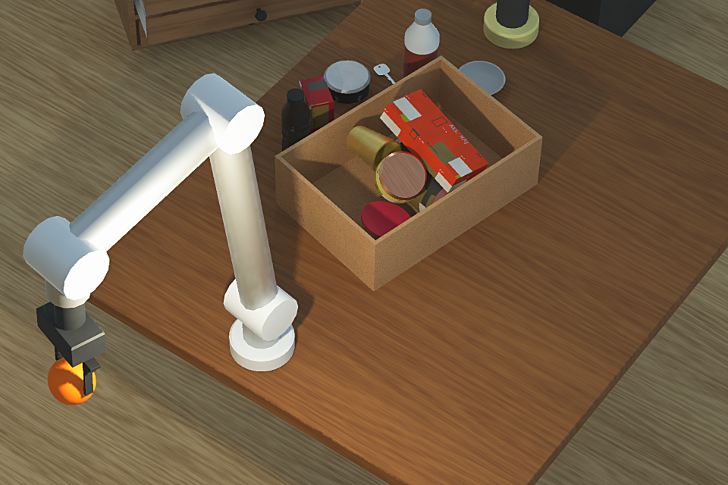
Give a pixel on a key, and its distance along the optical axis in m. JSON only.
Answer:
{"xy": [383, 71], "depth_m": 3.955}

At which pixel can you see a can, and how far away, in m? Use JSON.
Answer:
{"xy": [348, 81], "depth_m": 3.893}

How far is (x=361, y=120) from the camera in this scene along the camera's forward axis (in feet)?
12.327

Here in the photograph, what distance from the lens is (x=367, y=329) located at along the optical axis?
11.699ft

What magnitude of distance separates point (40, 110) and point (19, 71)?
139mm

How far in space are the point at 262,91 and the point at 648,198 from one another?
1.442 m

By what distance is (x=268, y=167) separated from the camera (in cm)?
380.1

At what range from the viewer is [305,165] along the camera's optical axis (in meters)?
3.724

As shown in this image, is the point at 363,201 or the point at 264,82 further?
the point at 264,82

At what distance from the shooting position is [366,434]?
3427mm

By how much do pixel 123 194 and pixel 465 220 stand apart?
870 mm

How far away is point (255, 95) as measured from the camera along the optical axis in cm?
496.8

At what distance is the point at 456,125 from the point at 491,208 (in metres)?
0.219

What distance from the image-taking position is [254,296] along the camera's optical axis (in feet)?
11.094

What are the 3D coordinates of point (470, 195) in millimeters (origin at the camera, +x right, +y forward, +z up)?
(180, 3645, 79)

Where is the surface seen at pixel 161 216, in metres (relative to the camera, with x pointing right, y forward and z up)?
(-0.351, 3.722, 0.045)

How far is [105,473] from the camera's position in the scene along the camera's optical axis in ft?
14.033

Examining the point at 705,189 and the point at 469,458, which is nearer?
the point at 469,458

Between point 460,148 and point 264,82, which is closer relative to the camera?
point 460,148
